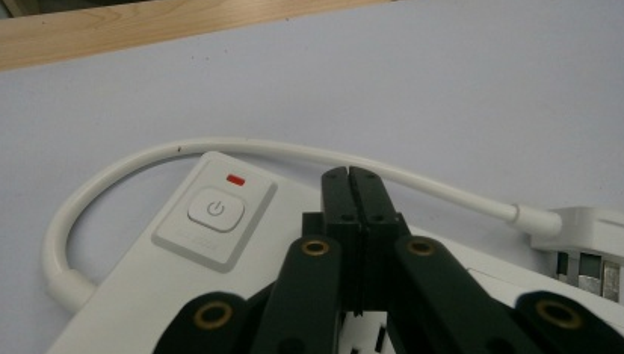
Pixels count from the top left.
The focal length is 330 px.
Q: What depth would a depth sensor at the camera report for the red indicator located at (234, 179)? In millimetres, please. Answer in JSON.
A: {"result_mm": 121}
Q: Which is the far one, the strip located at (144, 297) or the plug located at (590, 238)? Answer in JSON.
A: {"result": "plug"}
Q: Let me know the depth of the spot at (259, 61). In millimetres, please. Answer in JSON.
A: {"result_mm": 208}
Q: Please verify whether the lens is less than 88 mm from the power button located at (215, 209). Answer in JSON.
A: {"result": false}
Q: Say the depth of the spot at (618, 217). In millimetres, please. Answer in JSON.
A: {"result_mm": 120}
